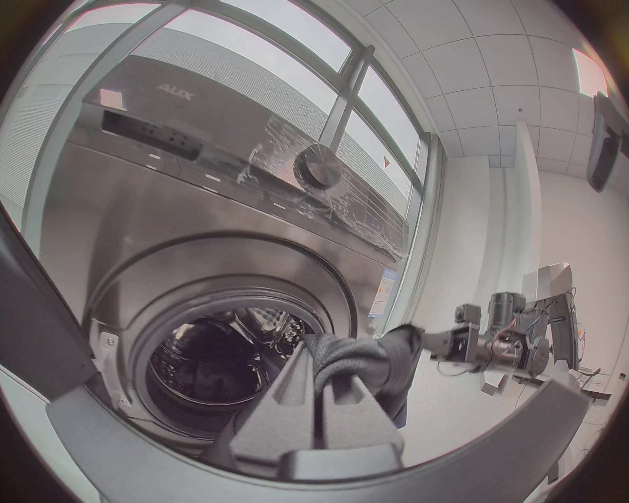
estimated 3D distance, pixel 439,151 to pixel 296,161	2.871 meters
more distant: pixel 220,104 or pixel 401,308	Pixel 401,308
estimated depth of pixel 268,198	0.175 meters
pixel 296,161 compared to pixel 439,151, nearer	Pixel 296,161
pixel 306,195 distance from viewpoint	0.196 meters
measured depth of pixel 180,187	0.126 meters
